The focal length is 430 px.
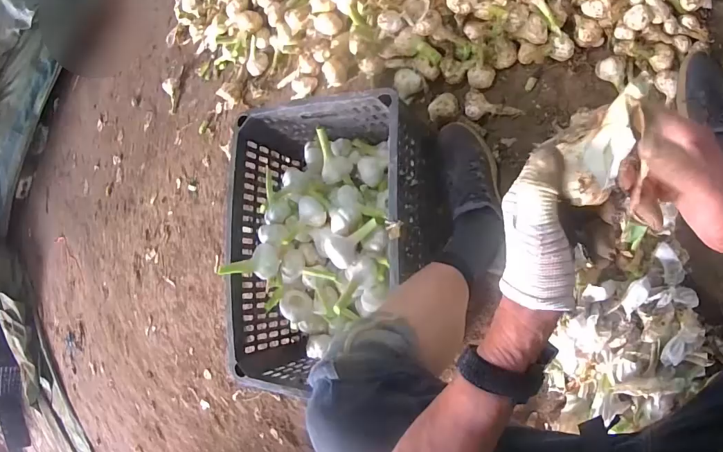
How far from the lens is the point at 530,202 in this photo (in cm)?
25.5

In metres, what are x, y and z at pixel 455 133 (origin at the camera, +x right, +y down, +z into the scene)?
(0.160, -0.160, 0.713)

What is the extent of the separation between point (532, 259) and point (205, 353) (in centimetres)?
93.4

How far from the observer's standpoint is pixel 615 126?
0.233 m

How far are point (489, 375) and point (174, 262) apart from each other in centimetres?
96.3

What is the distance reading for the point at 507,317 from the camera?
288mm

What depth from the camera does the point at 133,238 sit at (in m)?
1.158

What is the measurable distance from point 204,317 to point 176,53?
0.797 m

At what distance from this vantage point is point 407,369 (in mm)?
389

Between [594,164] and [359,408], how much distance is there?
0.272 m

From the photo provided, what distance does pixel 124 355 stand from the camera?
1147mm

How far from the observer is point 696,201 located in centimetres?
19.7

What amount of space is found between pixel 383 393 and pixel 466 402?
0.094m

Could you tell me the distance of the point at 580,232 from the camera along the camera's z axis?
309 mm

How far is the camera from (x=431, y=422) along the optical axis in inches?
11.86

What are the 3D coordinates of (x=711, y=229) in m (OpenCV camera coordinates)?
(0.218, 0.009, 0.203)

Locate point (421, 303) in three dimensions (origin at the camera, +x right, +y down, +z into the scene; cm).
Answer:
(6.6, 8.8, 47.6)

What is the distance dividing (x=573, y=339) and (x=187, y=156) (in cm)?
99.9
